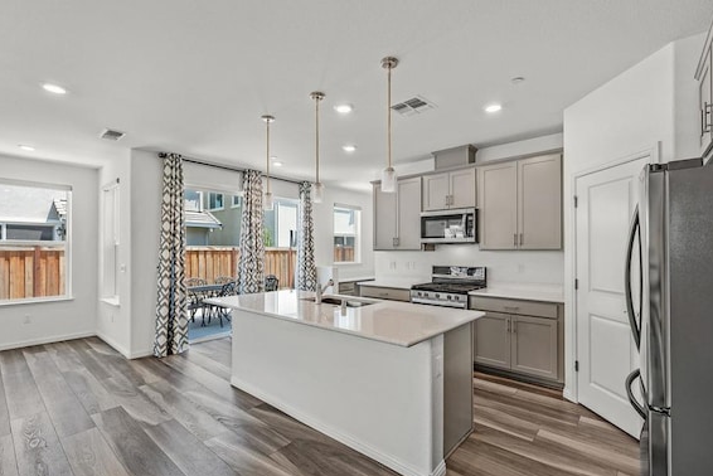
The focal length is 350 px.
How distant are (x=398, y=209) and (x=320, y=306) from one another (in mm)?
2477

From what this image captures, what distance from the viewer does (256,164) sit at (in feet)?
17.3

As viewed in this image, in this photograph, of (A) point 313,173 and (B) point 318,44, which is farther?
(A) point 313,173

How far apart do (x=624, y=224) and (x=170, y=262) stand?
4.92 metres

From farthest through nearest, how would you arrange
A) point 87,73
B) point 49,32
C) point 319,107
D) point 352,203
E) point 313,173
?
point 352,203
point 313,173
point 319,107
point 87,73
point 49,32

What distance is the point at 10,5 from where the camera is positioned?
1.88 meters

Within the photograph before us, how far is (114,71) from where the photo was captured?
2558 millimetres

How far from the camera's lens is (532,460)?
2.26 metres

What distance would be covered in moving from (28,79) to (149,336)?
3163mm

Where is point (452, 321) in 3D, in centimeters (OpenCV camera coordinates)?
(63, 55, 229)

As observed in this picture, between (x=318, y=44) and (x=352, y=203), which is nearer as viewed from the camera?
(x=318, y=44)

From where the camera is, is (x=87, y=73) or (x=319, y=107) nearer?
(x=87, y=73)

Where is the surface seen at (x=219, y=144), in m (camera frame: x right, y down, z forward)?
(-1.65, -1.13, 4.31)

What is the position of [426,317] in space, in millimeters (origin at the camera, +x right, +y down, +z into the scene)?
(483, 555, 2425)

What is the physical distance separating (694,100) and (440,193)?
8.60ft

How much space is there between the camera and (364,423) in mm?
2381

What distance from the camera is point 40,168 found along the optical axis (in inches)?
198

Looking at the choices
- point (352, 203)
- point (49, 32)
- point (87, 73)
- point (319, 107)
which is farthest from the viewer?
point (352, 203)

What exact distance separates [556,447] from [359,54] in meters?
2.98

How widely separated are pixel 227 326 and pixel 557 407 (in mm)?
5017

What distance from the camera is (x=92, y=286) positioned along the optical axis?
5493 millimetres

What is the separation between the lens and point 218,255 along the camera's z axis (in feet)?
21.5

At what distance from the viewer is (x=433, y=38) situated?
218 cm
